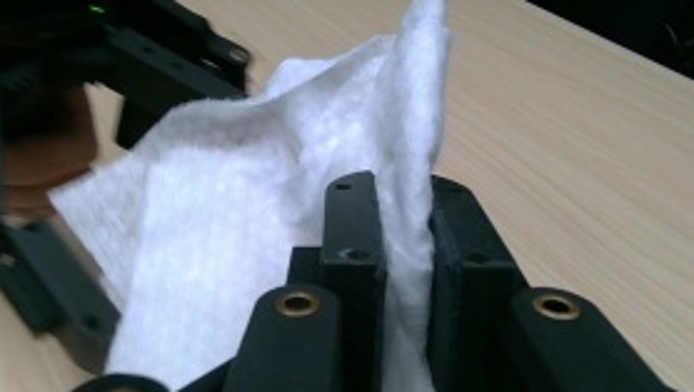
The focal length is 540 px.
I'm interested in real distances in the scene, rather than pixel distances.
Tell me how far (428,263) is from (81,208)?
0.274ft

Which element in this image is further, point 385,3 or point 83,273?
point 385,3

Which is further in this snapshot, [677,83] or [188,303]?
[677,83]

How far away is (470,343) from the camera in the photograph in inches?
2.98

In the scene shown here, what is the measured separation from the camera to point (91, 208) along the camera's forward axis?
0.406 ft

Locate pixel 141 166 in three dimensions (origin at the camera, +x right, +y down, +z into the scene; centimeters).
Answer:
(-4.8, -0.7, 12.6)

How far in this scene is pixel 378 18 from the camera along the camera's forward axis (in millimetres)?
510

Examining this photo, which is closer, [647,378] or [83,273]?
[647,378]

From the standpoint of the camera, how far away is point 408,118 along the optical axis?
0.322 ft

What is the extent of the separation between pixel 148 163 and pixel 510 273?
3.44 inches

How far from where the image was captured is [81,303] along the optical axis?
122 millimetres

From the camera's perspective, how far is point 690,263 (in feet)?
0.98

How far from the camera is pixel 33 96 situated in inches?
6.36

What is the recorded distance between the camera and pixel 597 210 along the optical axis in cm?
32.5

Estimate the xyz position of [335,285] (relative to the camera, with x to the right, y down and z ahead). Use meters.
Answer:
(-0.002, 0.012, 0.074)

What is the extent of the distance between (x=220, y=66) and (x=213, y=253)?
96 mm

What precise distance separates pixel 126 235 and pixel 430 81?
73 mm

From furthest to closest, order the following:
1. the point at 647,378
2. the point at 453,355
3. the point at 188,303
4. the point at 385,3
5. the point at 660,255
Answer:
1. the point at 385,3
2. the point at 660,255
3. the point at 188,303
4. the point at 453,355
5. the point at 647,378

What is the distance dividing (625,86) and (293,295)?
461 millimetres

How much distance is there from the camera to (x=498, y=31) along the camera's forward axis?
510 mm

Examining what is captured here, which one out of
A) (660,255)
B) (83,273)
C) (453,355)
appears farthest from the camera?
(660,255)

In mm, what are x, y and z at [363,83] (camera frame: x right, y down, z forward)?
(4, -26, 123)

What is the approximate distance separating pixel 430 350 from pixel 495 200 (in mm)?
252
